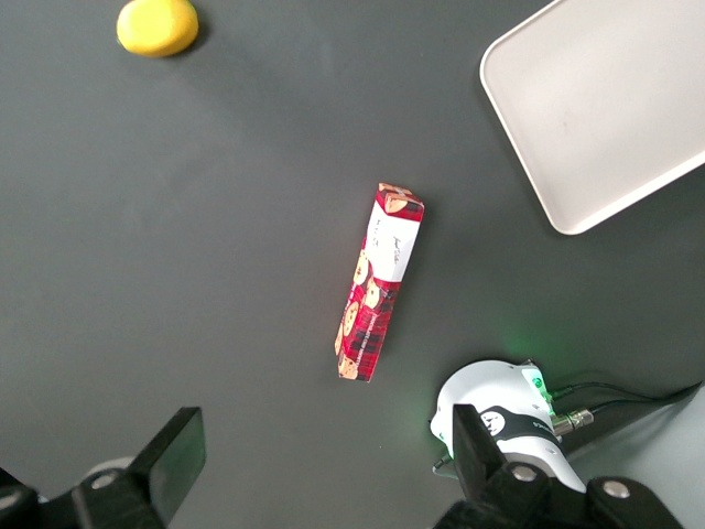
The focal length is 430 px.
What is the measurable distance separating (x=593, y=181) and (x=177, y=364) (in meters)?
0.621

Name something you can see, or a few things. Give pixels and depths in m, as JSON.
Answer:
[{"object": "box", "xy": [380, 282], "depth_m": 0.491}, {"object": "tray", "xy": [595, 110], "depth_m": 0.514}]

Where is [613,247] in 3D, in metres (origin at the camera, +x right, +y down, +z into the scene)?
(0.353, -0.032, 0.584)

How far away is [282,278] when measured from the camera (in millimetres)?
580

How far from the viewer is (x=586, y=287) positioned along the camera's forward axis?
1.982ft

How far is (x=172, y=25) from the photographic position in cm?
43.0

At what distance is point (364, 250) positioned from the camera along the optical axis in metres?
0.561

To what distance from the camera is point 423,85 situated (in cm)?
49.9

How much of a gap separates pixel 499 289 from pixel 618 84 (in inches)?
11.31

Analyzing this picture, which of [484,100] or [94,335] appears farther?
[94,335]

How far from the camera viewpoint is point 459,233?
0.567 metres

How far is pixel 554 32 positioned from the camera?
0.482 meters

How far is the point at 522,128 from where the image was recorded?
518mm

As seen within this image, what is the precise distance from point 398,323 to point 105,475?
1.710ft

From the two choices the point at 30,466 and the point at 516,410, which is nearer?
the point at 516,410

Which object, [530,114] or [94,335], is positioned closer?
[530,114]

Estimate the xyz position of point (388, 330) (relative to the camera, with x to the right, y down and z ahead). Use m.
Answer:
(0.047, 0.086, 0.614)

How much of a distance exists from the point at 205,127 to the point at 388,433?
0.520m
